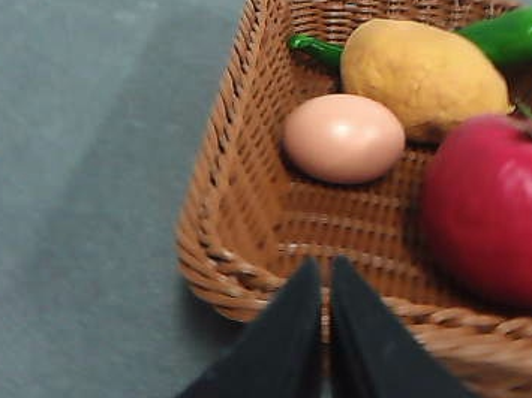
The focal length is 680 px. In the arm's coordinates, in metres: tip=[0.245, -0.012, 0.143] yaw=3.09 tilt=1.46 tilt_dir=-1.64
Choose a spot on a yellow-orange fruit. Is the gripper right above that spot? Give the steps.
Yellow-orange fruit: at (423, 77)
Going straight down, the gripper lands: below the image
Error right in the image ~ 0.058 m
Error up in the image ~ 0.220 m
Image right, in the arm's axes = (cos(yaw), sin(yaw)) = (cos(3.09), sin(3.09)) = (-0.999, 0.052)
Image up, in the arm's axes = (-sin(yaw), cos(yaw)) = (-0.052, -0.999)
Move = error right * image right + error up * image up = 0.058 * (-0.999, 0.052) + 0.220 * (-0.052, -0.999) = (-0.069, -0.217) m
New position = tip + move = (0.245, -0.012) + (-0.069, -0.217) = (0.176, -0.229) m
Distance to move = sqrt((-0.069)**2 + (-0.217)**2) = 0.228 m
Lined up (within 0.02 m)? 0.228 >= 0.02, so no
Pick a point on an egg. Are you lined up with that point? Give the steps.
Egg: at (342, 138)
Going straight down, the gripper lands: below the image
Error right in the image ~ 0.019 m
Error up in the image ~ 0.176 m
Image right, in the arm's axes = (cos(yaw), sin(yaw)) = (cos(3.09), sin(3.09)) = (-0.999, 0.052)
Image up, in the arm's axes = (-sin(yaw), cos(yaw)) = (-0.052, -0.999)
Move = error right * image right + error up * image up = 0.019 * (-0.999, 0.052) + 0.176 * (-0.052, -0.999) = (-0.028, -0.175) m
New position = tip + move = (0.245, -0.012) + (-0.028, -0.175) = (0.217, -0.187) m
Distance to move = sqrt((-0.028)**2 + (-0.175)**2) = 0.177 m
Lined up (within 0.02 m)? 0.177 >= 0.02, so no
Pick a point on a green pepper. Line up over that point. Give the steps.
Green pepper: at (517, 33)
Going straight down, the gripper lands: below the image
Error right in the image ~ 0.119 m
Error up in the image ~ 0.280 m
Image right, in the arm's axes = (cos(yaw), sin(yaw)) = (cos(3.09), sin(3.09)) = (-0.999, 0.052)
Image up, in the arm's axes = (-sin(yaw), cos(yaw)) = (-0.052, -0.999)
Move = error right * image right + error up * image up = 0.119 * (-0.999, 0.052) + 0.280 * (-0.052, -0.999) = (-0.133, -0.274) m
New position = tip + move = (0.245, -0.012) + (-0.133, -0.274) = (0.112, -0.286) m
Distance to move = sqrt((-0.133)**2 + (-0.274)**2) = 0.305 m
Lined up to begin with (within 0.02 m)? 0.305 >= 0.02, so no
